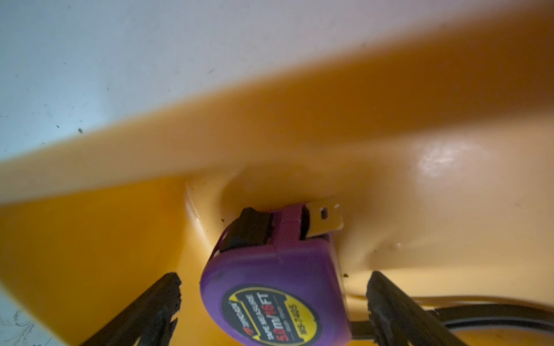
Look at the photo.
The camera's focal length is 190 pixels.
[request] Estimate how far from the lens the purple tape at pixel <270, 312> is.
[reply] 8.2 centimetres.
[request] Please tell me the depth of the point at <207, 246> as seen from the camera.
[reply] 12.2 centimetres.
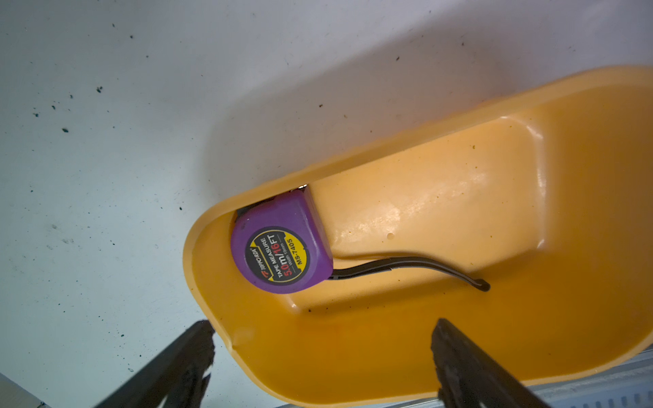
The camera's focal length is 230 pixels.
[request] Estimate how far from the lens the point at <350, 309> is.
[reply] 21.8 centimetres.
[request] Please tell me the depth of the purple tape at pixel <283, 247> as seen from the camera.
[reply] 16.0 centimetres.
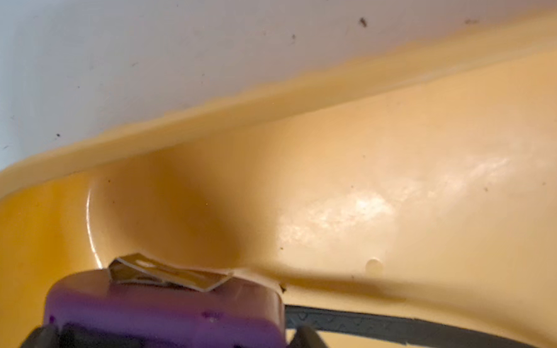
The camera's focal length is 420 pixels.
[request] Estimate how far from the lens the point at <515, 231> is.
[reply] 16.8 centimetres.
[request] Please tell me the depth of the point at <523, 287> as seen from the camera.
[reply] 17.7 centimetres.
